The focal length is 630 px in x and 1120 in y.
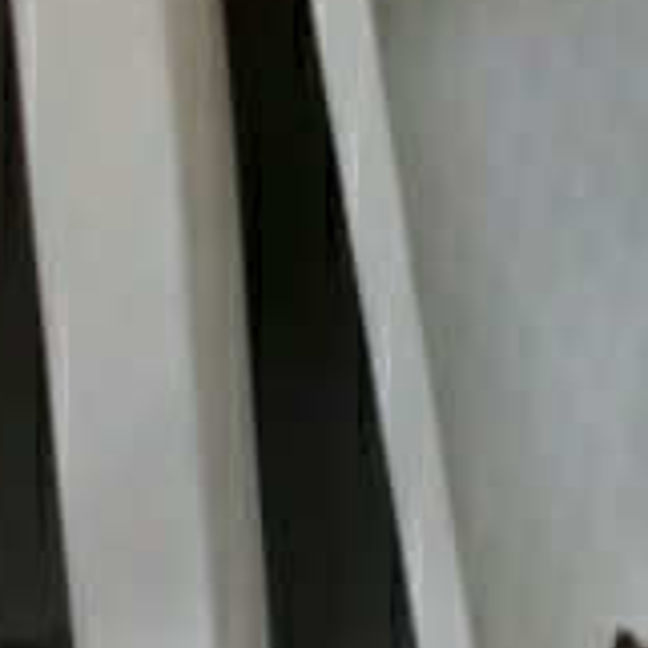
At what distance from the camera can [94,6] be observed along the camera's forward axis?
81 millimetres

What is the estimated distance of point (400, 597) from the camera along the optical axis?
112 millimetres

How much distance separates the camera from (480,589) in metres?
0.11

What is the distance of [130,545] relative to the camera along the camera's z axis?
3.38 inches

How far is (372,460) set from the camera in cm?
11.1

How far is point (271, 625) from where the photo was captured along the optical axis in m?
0.12

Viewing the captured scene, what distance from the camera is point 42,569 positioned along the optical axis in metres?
0.12

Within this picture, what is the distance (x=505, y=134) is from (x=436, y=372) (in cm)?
2.4

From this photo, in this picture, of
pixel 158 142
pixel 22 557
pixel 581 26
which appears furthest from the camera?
pixel 22 557

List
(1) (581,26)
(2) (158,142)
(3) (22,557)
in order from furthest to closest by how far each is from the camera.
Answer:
(3) (22,557) > (1) (581,26) > (2) (158,142)

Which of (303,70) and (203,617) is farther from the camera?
(303,70)

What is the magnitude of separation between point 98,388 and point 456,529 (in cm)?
6.1

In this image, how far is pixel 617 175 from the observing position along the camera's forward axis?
103mm

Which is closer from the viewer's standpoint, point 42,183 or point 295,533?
point 42,183

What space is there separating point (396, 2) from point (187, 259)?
4.4cm

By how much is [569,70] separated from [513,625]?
53 millimetres

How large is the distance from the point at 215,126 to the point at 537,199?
0.05m

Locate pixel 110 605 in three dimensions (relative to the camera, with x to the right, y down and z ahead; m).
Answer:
(-0.030, 0.022, 0.087)

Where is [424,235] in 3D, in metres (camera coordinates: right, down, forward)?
(0.017, -0.008, 0.107)

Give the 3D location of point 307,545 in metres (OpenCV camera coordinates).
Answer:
(-0.003, 0.022, 0.114)

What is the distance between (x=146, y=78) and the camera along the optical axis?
0.08 m

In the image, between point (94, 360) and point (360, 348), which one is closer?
point (94, 360)

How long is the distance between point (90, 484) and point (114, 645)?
0.01m
